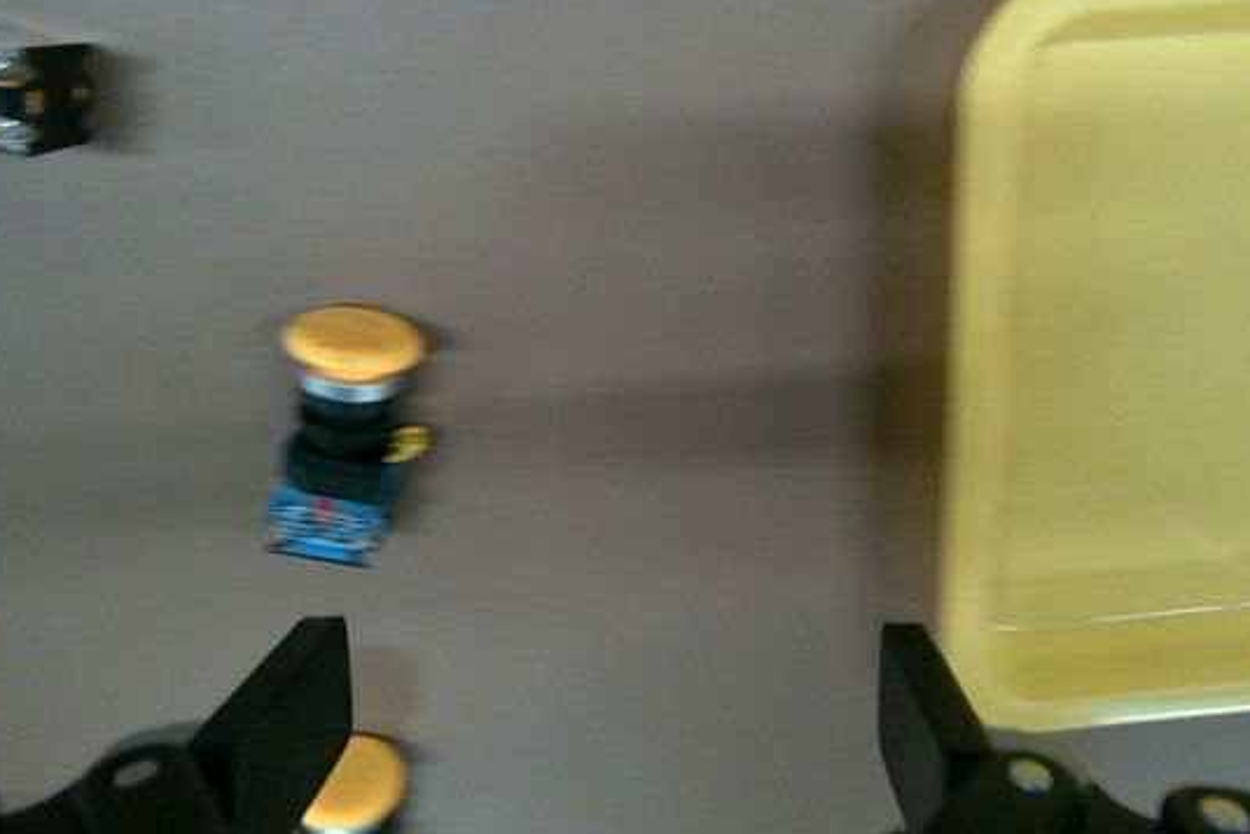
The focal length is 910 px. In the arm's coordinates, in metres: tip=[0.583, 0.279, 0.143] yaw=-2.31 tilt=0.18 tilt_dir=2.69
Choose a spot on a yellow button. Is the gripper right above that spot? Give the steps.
Yellow button: pixel (344, 342)
Where the gripper would land: (626, 371)
Gap right in the picture ~ -0.083 m
Gap up in the picture ~ 0.022 m
Picture right, in the arm's axes = (cos(yaw), sin(yaw)) = (cos(-2.31), sin(-2.31)) = (-0.674, -0.739)
Picture up, in the arm's axes = (-sin(yaw), cos(yaw)) = (0.739, -0.674)
Move = gap right * picture right + gap up * picture up = -0.083 * (-0.674, -0.739) + 0.022 * (0.739, -0.674) = (0.072, 0.047) m
Target = tip + move = (0.583, 0.279) + (0.072, 0.047) = (0.655, 0.326) m
Length of the move = sqrt(0.072**2 + 0.047**2) = 0.086 m
Lined up (within 0.02 m)? 0.086 >= 0.02, so no
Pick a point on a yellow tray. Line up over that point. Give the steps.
Yellow tray: pixel (1185, 487)
Where the gripper would land: (626, 371)
Gap right in the picture ~ 0.204 m
Gap up in the picture ~ -0.052 m
Picture right, in the arm's axes = (cos(yaw), sin(yaw)) = (cos(-2.31), sin(-2.31)) = (-0.674, -0.739)
Picture up, in the arm's axes = (-sin(yaw), cos(yaw)) = (0.739, -0.674)
Move = gap right * picture right + gap up * picture up = 0.204 * (-0.674, -0.739) + (-0.052) * (0.739, -0.674) = (-0.176, -0.116) m
Target = tip + move = (0.583, 0.279) + (-0.176, -0.116) = (0.407, 0.163) m
Length of the move = sqrt((-0.176)**2 + (-0.116)**2) = 0.211 m
Lined up before the move (within 0.02 m)? 0.211 >= 0.02, so no
